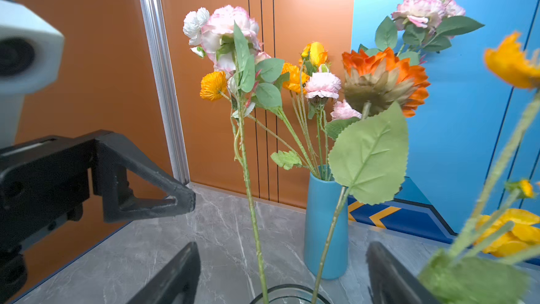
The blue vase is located 30.7cm from the end effector's fingertips.
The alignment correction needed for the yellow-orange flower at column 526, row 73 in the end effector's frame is 11.4cm right and 6.8cm up.
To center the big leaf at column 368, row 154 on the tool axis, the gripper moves 8.6cm right and 2.0cm down.
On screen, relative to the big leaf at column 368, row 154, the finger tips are lower.
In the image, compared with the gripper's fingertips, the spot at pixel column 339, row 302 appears lower.
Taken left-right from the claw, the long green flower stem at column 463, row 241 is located 9.7cm right.
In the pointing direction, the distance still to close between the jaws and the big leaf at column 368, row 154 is 10.9cm.
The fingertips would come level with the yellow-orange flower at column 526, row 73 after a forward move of 3.4cm.
